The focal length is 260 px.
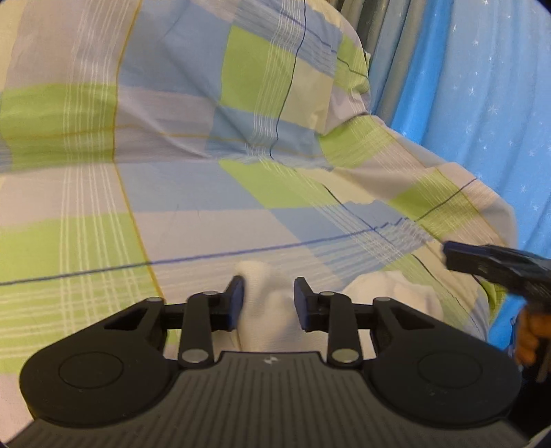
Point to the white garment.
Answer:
(265, 310)

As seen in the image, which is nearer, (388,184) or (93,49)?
(93,49)

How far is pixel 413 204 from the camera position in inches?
20.28

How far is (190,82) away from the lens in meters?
0.326

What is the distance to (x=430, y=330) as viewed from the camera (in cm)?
6.4

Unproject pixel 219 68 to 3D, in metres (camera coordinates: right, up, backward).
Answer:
(-0.082, 0.238, -0.349)

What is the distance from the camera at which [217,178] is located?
0.364m

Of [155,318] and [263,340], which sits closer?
[155,318]

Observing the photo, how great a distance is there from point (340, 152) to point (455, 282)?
1.371 ft

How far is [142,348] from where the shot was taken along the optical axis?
0.190 feet

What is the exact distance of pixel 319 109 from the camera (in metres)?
0.579

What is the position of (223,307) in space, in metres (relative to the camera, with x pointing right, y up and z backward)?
(-0.020, -0.036, -0.101)

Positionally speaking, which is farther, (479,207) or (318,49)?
(318,49)

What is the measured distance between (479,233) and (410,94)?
507mm

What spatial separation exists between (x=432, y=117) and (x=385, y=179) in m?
0.317

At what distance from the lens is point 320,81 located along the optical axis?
53.3 centimetres

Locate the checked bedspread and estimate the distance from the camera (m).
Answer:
(193, 192), 0.308 m

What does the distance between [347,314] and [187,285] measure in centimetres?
13.6

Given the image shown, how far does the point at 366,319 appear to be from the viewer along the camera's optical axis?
9.0 centimetres
